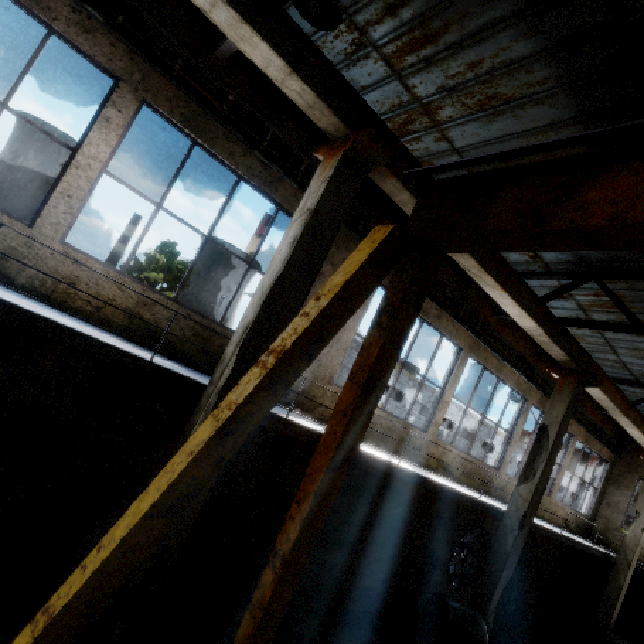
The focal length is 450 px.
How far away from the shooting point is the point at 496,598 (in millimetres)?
9430

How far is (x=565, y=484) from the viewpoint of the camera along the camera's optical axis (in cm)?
6382

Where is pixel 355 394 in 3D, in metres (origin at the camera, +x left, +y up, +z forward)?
(-0.39, -0.81, 4.96)

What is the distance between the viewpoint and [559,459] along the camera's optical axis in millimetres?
16869

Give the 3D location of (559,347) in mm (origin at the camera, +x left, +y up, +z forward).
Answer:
(-5265, -578, 9625)

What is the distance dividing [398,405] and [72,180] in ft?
127

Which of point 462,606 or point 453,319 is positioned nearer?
point 462,606

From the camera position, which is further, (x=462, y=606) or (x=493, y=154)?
(x=462, y=606)

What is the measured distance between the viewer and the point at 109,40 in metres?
7.28

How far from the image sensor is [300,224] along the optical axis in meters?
5.98

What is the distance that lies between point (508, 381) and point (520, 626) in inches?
410

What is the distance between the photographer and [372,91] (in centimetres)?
787

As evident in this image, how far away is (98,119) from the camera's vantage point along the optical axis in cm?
728

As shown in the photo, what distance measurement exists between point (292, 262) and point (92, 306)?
3.66m

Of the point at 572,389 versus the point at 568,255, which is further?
the point at 572,389

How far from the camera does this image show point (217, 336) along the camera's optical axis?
859 centimetres

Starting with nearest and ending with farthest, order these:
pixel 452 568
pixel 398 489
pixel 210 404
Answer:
pixel 210 404, pixel 398 489, pixel 452 568

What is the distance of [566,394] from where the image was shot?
10.3 metres

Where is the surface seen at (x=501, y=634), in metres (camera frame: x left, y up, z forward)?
(-6.19, -10.76, 14.39)

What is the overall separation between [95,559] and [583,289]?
10845mm

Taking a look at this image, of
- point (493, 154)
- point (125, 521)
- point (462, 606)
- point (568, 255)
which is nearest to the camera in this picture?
point (493, 154)

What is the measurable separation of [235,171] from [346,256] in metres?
2.84

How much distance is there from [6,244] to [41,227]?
0.51 m
